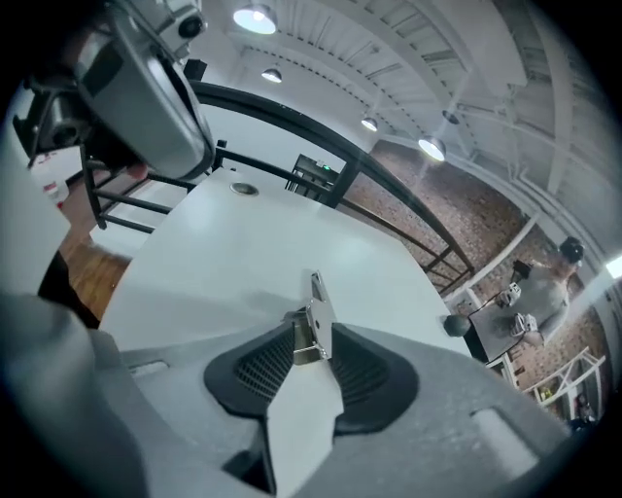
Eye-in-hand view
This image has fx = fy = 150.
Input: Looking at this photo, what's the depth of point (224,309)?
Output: 128 millimeters
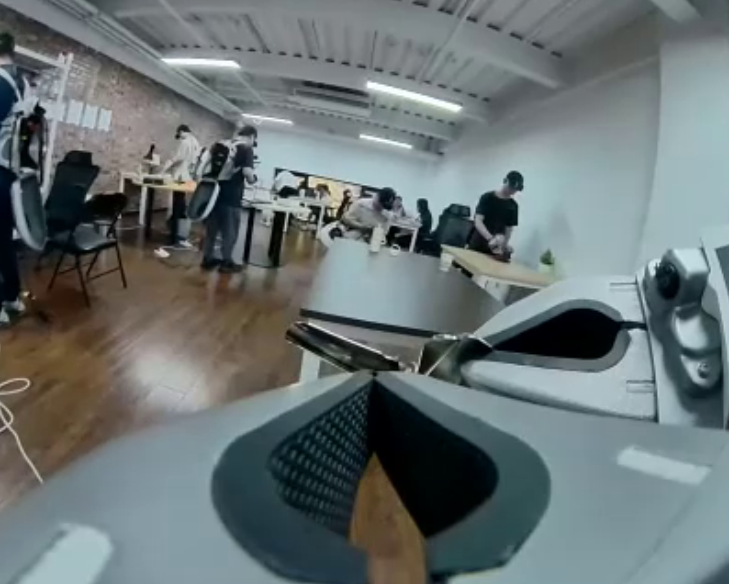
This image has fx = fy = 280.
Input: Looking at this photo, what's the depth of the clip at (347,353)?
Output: 153 millimeters
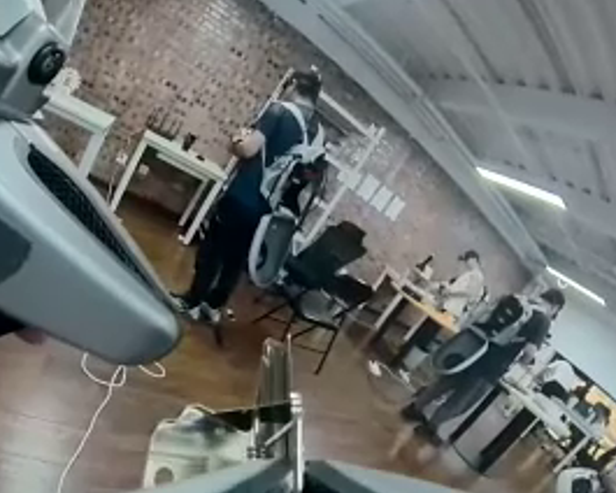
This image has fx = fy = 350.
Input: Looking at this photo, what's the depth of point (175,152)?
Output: 2932 millimeters
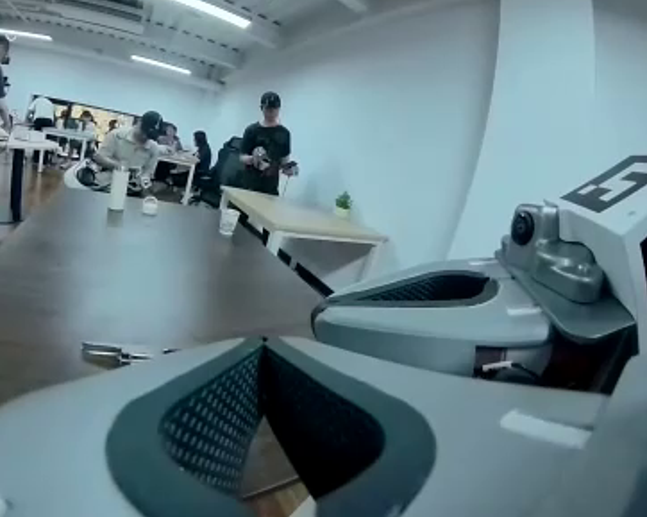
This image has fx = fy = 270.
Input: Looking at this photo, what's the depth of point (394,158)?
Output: 2025 millimeters
